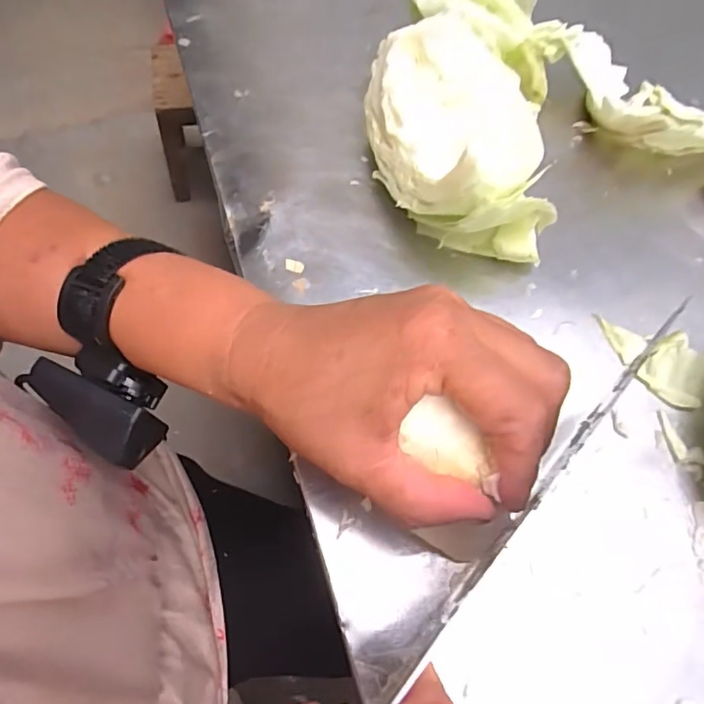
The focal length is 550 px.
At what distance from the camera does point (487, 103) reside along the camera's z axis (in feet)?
1.134

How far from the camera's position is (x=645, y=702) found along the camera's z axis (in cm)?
23.7

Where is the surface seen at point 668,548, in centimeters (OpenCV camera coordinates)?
(14.2, 9.1, 26.8)

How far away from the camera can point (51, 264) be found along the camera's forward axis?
0.253 m

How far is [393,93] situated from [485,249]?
10.3 cm

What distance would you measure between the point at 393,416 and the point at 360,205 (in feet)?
0.591

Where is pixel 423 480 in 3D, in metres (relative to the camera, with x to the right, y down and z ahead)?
(0.025, 0.048, 0.205)

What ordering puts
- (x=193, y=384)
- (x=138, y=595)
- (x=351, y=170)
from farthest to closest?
(x=351, y=170), (x=138, y=595), (x=193, y=384)

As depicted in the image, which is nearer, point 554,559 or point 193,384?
point 193,384

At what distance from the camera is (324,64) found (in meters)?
0.386

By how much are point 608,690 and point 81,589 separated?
0.765 feet

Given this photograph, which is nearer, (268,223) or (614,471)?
(614,471)

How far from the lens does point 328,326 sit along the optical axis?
20.9 cm

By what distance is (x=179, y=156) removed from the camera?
3.978 feet

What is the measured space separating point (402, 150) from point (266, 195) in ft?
0.268

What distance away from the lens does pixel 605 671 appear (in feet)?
0.786

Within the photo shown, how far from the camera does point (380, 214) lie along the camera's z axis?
0.334 meters

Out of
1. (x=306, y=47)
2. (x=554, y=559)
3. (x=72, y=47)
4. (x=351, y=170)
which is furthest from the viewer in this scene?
(x=72, y=47)

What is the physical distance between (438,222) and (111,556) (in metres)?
0.250

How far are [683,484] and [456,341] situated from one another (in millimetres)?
170

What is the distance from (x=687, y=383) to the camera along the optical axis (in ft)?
1.002

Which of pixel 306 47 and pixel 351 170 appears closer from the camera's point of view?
pixel 351 170

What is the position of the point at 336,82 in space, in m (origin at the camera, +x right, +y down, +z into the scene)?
(-0.013, -0.183, 0.383)
